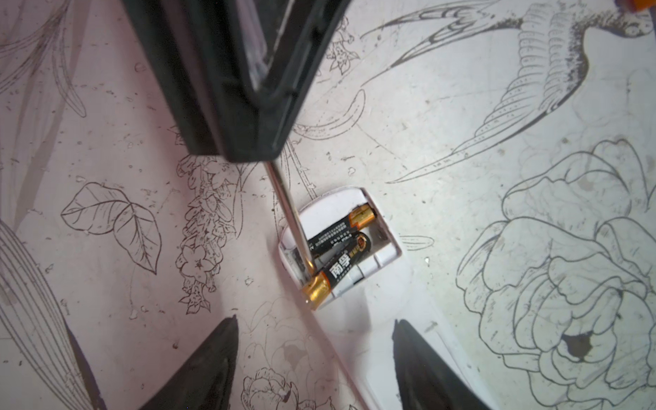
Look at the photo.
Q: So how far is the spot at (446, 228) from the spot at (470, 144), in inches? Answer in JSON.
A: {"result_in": 1.8}
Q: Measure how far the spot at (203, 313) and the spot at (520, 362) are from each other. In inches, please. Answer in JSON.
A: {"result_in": 6.9}
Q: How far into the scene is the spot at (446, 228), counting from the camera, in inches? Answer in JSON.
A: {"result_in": 5.4}
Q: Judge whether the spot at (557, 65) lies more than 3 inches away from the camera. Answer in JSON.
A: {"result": true}
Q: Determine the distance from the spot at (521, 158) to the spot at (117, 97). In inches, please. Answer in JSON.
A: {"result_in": 9.2}
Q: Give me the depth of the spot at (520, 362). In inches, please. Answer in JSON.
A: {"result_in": 5.4}
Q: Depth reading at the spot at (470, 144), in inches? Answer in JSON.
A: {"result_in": 5.4}
